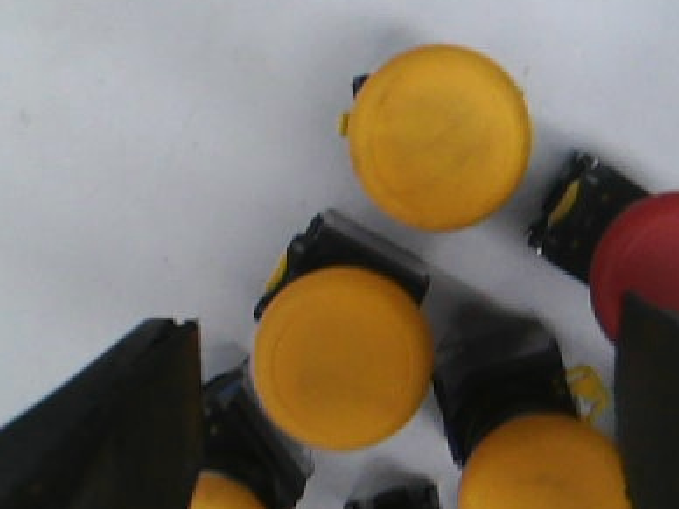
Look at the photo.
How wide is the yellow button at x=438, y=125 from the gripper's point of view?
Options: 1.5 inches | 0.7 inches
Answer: 1.5 inches
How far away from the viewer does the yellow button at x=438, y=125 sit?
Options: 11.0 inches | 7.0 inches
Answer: 7.0 inches
